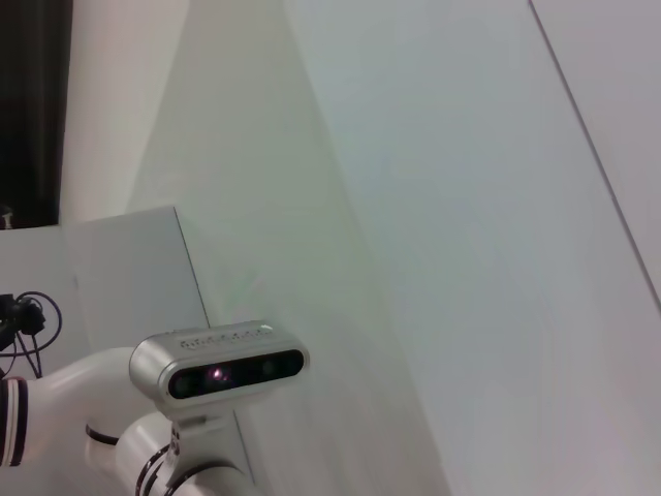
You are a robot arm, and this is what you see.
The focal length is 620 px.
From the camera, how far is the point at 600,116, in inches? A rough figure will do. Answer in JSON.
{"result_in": 21}
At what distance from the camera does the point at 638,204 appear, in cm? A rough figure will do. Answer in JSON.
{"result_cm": 51}
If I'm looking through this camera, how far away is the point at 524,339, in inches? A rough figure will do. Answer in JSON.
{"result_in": 26}
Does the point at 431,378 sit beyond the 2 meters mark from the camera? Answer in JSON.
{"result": false}
